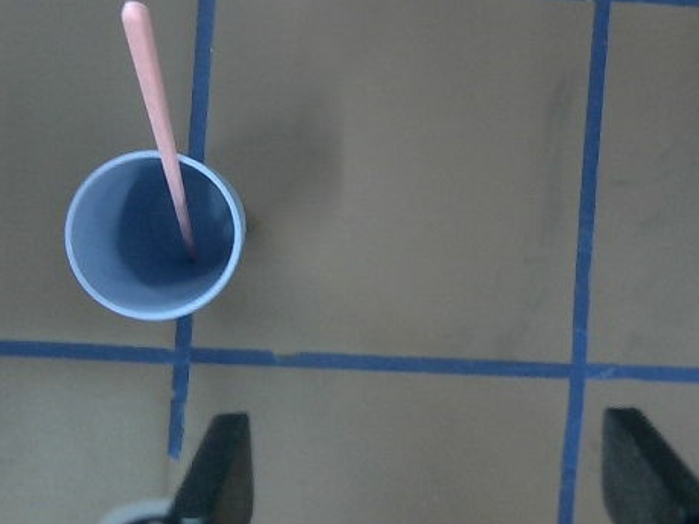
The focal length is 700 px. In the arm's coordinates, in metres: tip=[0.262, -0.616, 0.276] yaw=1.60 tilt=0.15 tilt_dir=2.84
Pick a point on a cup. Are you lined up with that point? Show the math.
Cup: at (130, 261)
Spot straight below the gripper: (372, 296)
Gap right in the image ≈ -0.133 m
Gap up in the image ≈ 0.027 m
Image right, in the arm's axes = (cos(yaw), sin(yaw)) = (cos(1.60), sin(1.60)) = (-0.029, 1.000)
Image up, in the arm's axes = (-sin(yaw), cos(yaw)) = (-1.000, -0.029)
Move = gap right × image right + gap up × image up = -0.133 × (-0.029, 1.000) + 0.027 × (-1.000, -0.029) = (-0.023, -0.134) m
New position = tip + move = (0.262, -0.616) + (-0.023, -0.134) = (0.239, -0.750) m
Distance to move = √((-0.023)² + (-0.134)²) = 0.136 m
Lined up (within 0.02 m)? 0.136 ≥ 0.02, so no
